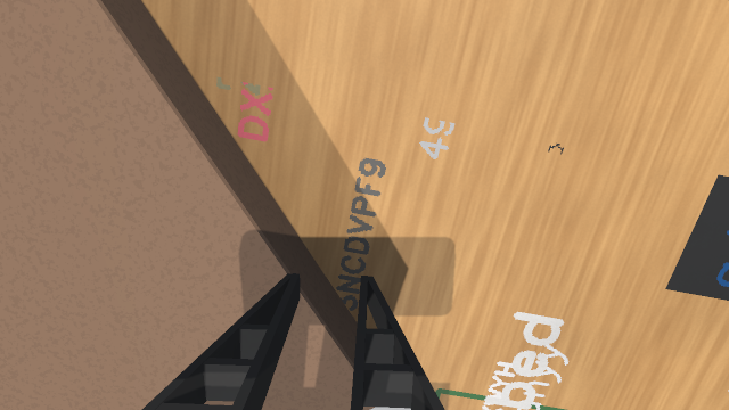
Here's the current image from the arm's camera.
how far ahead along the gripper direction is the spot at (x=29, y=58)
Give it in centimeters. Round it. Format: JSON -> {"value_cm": 2}
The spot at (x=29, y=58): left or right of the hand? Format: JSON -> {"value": "left"}
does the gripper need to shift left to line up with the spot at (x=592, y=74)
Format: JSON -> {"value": false}
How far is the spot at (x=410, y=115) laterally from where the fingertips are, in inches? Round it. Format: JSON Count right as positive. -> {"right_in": 1}
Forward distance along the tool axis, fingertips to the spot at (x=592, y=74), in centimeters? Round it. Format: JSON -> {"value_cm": 5}
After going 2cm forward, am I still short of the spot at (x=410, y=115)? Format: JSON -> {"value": true}
